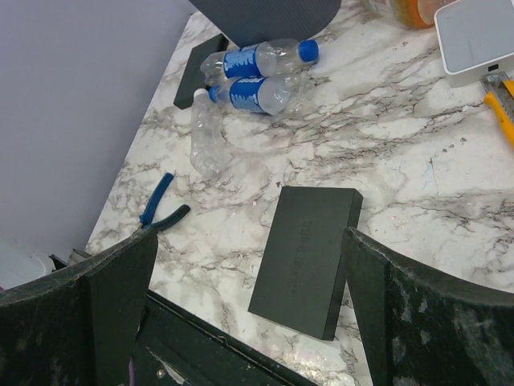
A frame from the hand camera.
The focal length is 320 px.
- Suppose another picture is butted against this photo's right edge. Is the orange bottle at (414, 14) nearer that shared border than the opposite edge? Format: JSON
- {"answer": "yes"}
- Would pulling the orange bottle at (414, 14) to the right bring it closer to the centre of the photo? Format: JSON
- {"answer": "no"}
